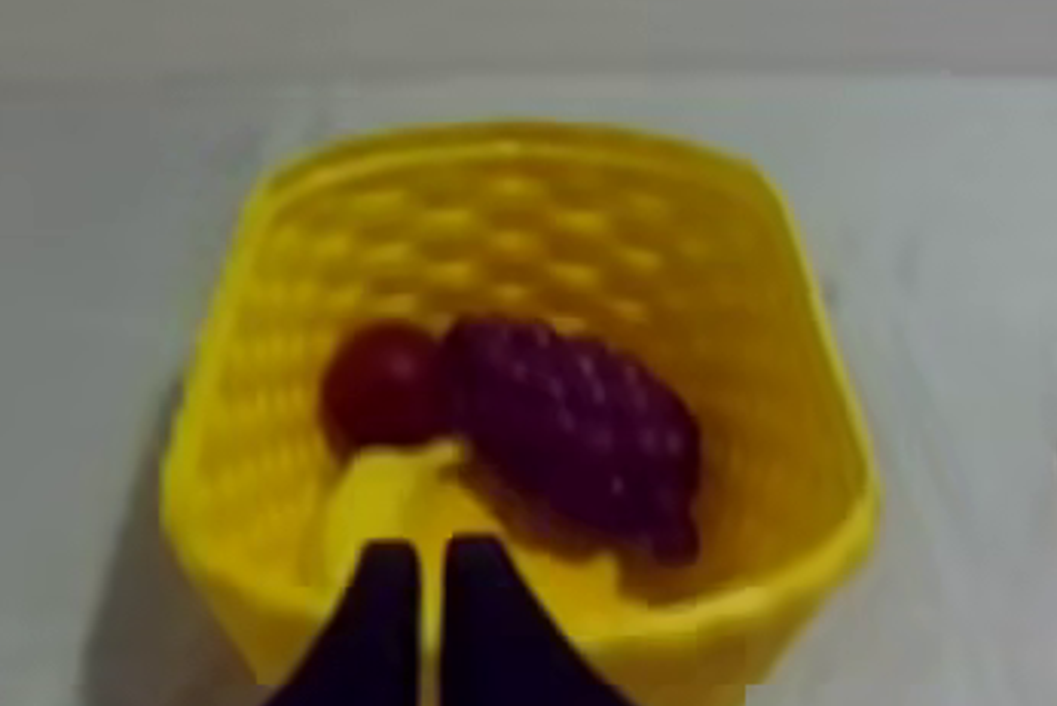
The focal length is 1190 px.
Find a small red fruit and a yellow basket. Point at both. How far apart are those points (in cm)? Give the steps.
Small red fruit: at (386, 408), depth ≈ 41.8 cm
Yellow basket: at (591, 227), depth ≈ 43.5 cm
Offset across the image ≈ 9.9 cm
Depth offset = 43.5 − 41.8 = 1.7 cm
Total distance = √(offset across the image² + depth offset²) = √(9.9² + 1.7²) = 10.0 cm
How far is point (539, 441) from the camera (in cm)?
39.2
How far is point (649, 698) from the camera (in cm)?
26.6
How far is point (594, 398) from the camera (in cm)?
39.2
